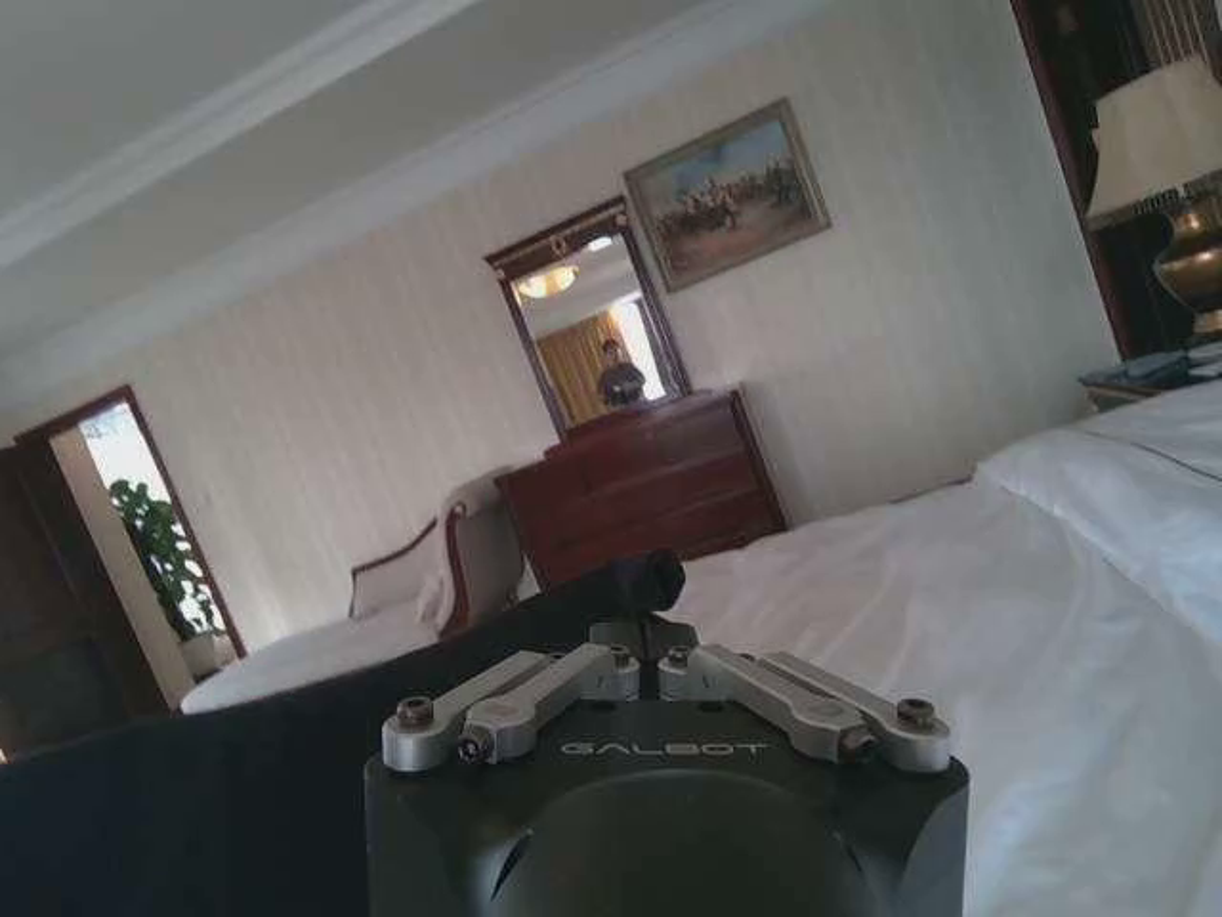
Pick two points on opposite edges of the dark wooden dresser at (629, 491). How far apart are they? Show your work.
Physical span ~ 114.5 cm
Edge pixels: (513, 521), (760, 459)
Apparent span = sqrt((760 - 513)**2 + (521 - 459)**2) = 255 px
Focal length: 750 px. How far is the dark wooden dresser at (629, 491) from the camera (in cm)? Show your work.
Distance = focal length * physical span / apparent span = 750 * 114.5 / 255 = 336.8 cm
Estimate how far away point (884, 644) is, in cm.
96.8
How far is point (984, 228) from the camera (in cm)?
326.3
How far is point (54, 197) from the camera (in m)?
3.146
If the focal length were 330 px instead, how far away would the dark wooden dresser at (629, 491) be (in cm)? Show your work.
Distance = focal length * physical span / apparent span = 330 * 114.5 / 255 = 148.2 cm
